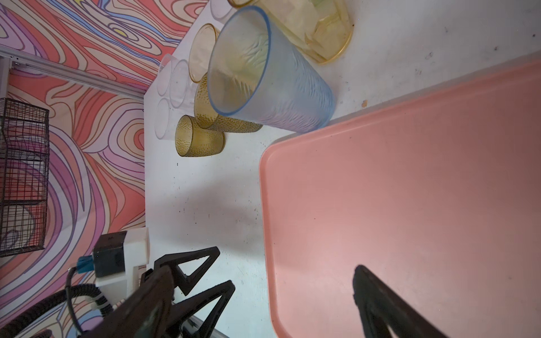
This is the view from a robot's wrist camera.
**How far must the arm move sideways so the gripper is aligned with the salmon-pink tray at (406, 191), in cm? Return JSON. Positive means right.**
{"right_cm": 14.5}

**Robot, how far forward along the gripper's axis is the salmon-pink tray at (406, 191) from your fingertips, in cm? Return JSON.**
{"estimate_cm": 9.9}

